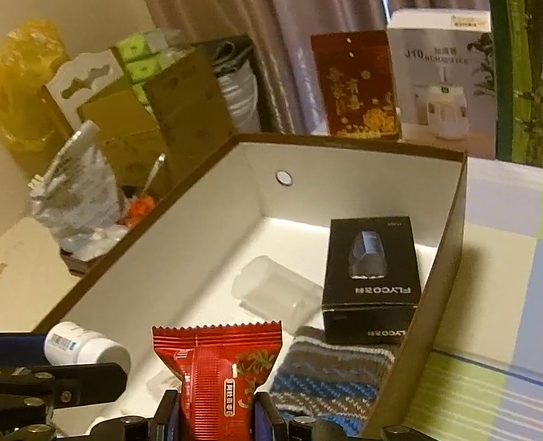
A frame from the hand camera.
distant one of point (457, 25), the red snack packet at (217, 396): Point (457, 25)
proximity winner point (225, 222) vs point (486, 313): Point (486, 313)
estimated depth of point (133, 44): 125.9 centimeters
distance from camera to point (82, 272): 98.3 centimeters
proximity winner point (163, 234) vs point (284, 187): Point (163, 234)
